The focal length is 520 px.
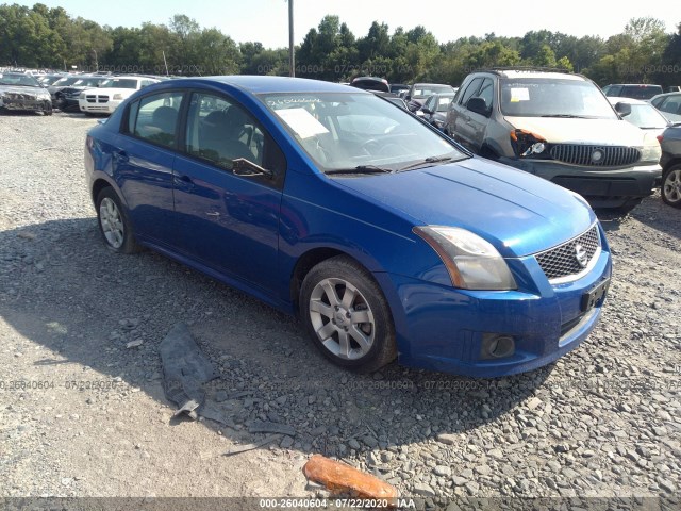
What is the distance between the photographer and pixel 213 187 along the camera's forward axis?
3.68m

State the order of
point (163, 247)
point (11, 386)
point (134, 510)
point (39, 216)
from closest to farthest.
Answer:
point (134, 510) < point (11, 386) < point (163, 247) < point (39, 216)

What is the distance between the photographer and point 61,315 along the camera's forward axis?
12.8 feet

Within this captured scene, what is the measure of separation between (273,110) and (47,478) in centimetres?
251

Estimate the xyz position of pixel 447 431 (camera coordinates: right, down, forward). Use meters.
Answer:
(0.57, 0.94, 2.79)

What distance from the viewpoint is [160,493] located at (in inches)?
91.7

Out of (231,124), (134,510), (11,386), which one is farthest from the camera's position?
(231,124)

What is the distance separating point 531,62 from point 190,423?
65818 mm

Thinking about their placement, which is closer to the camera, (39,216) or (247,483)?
(247,483)

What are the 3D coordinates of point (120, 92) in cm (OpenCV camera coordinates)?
(-830, -617, 1969)

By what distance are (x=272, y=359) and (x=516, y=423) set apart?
1.52m

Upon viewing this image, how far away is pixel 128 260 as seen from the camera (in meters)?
4.91

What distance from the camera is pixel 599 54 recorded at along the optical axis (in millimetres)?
78250

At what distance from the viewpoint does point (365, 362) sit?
3066 mm

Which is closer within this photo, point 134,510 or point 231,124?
point 134,510

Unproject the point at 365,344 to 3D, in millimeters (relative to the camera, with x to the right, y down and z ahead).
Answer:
(146, 518, 3039)

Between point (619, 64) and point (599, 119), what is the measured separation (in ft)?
134

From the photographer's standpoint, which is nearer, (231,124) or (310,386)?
(310,386)

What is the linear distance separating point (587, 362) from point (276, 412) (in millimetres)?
2063

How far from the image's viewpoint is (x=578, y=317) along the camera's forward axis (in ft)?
9.86

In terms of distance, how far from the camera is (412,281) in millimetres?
2746

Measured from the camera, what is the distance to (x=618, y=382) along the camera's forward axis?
3229 millimetres

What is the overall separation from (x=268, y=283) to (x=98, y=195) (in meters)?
2.57
